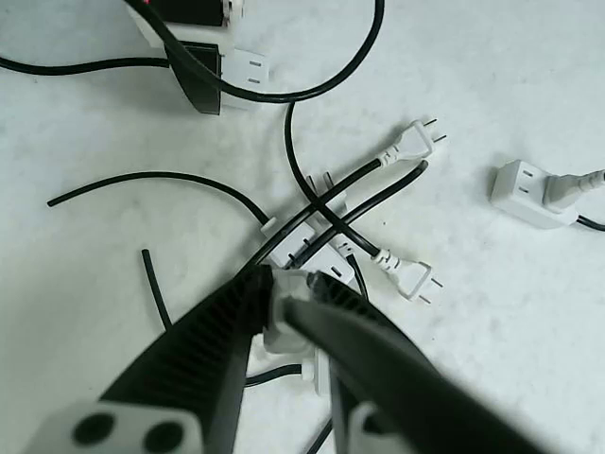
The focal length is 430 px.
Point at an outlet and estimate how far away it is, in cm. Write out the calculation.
Position in the image: (525, 194)
Edges: (524, 221), (548, 173)
Span in the image = √((548 − 524)² + (221 − 173)²) = 54 px
Physical span ≈ 3.3 cm
Distance from the camera = focal length × physical span / span in the image = 430 × 3.3 / 54 = 26.3 cm
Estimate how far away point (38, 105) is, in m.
0.241
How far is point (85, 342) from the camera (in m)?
0.220
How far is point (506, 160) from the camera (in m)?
0.290
